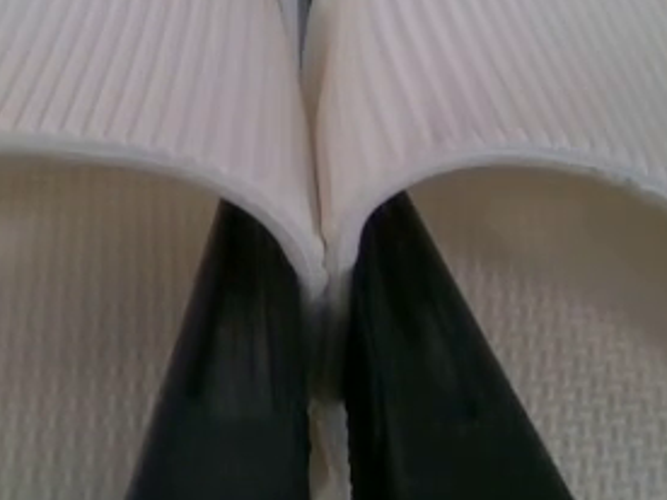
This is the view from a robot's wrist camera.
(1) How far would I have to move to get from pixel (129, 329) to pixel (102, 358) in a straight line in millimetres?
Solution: 7 mm
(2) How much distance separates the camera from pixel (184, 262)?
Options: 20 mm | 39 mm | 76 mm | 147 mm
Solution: 147 mm
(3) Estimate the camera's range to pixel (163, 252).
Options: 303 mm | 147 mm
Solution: 147 mm
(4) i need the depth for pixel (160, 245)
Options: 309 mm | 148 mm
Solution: 148 mm
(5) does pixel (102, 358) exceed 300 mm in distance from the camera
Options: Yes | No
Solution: No
